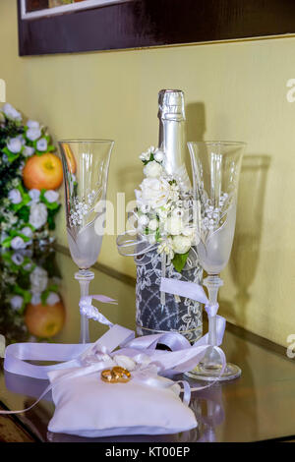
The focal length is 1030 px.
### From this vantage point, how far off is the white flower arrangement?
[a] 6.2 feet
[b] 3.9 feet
b

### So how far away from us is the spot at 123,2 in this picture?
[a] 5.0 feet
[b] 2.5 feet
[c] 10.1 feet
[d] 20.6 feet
a

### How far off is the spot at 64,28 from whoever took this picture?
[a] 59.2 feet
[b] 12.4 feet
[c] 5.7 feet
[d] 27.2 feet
c

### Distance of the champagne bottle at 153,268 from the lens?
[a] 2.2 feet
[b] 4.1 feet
b

